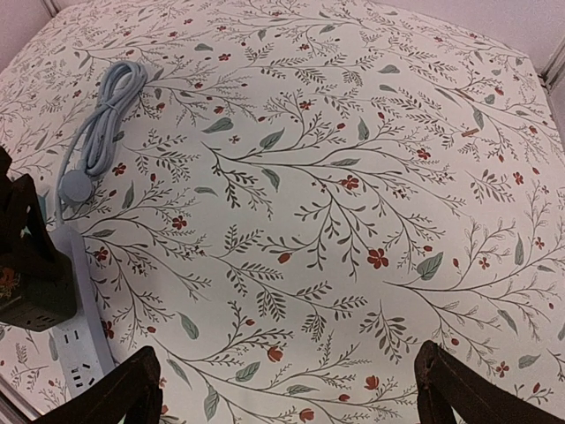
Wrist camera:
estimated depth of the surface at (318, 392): 203 millimetres
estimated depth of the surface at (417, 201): 266 millimetres
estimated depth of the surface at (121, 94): 316 millimetres
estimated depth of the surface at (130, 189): 284 millimetres
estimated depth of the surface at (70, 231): 239 millimetres
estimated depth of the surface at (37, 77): 401 millimetres
